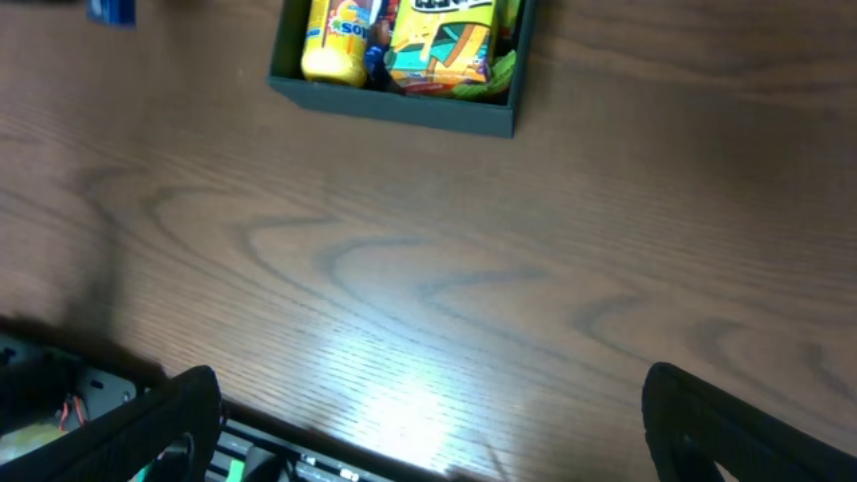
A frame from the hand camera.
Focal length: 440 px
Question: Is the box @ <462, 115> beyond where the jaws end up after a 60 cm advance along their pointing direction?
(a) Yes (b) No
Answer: (b)

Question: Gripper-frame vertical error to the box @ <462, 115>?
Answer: 1.7 cm up

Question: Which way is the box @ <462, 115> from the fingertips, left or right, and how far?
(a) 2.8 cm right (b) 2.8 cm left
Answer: (a)

